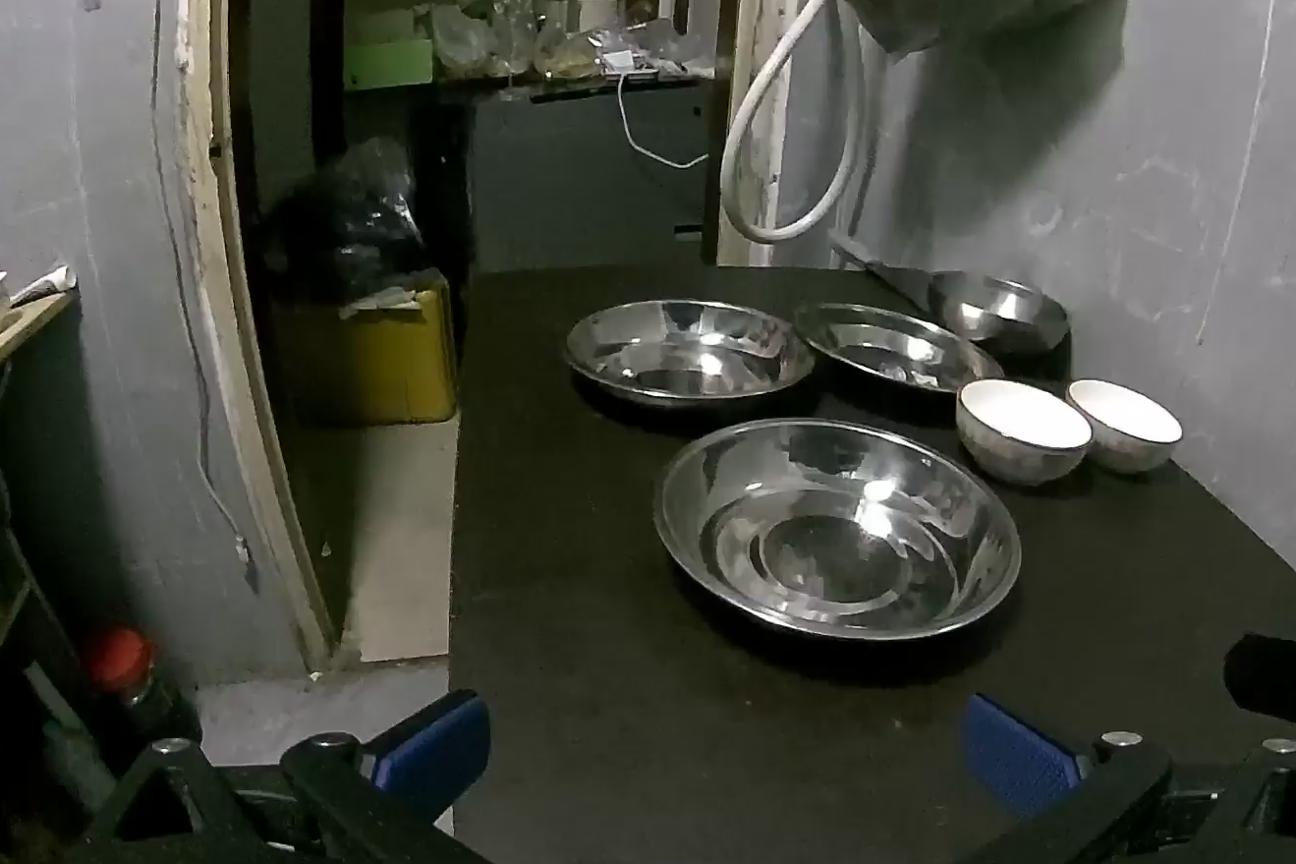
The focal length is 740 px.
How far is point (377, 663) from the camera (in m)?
1.200
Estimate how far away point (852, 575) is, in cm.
32.6
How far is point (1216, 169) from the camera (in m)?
0.387
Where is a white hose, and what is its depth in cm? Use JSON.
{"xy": [814, 216], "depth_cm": 86.9}
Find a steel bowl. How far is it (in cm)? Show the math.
Location: (824, 527)
Opposite edges: (657, 497), (1020, 563)
Size in pixels = sqrt((1020 - 657)^2 + (563 - 497)^2) = 369 px
Physical size ≈ 16.2 cm
Depth = focal length * physical size / size in pixels = 740 * 16.2 / 369 = 32.5 cm
